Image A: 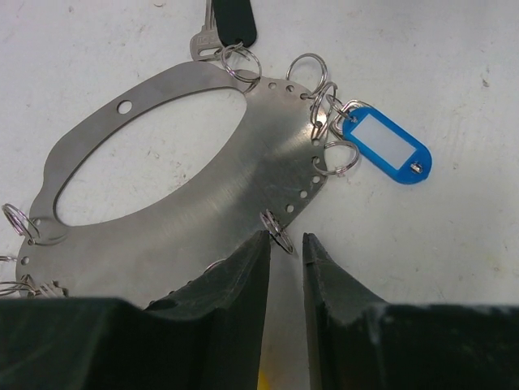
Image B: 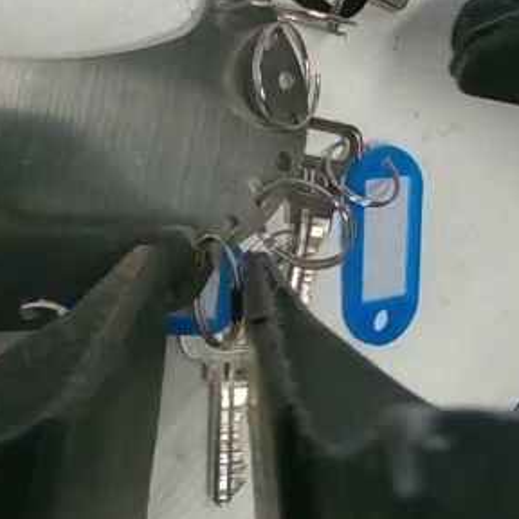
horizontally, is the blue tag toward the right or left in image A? right
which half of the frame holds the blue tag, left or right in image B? right
